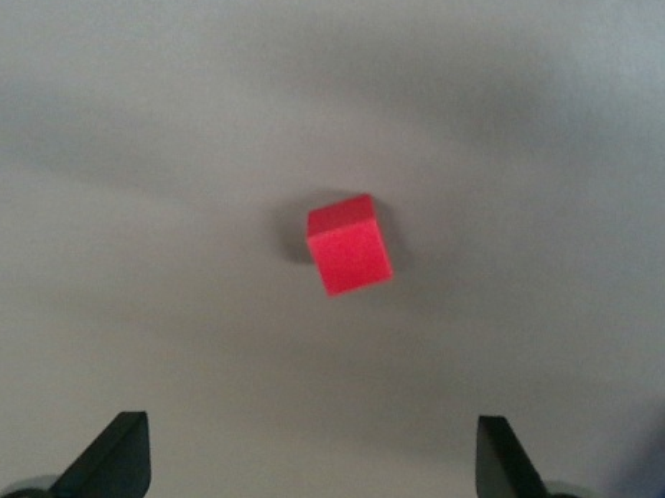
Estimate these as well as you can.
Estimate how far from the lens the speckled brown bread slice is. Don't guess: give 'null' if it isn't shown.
null
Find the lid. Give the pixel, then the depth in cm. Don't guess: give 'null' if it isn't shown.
null
How far are pixel <61, 81> and pixel <5, 233> from each other?
9.3 centimetres.
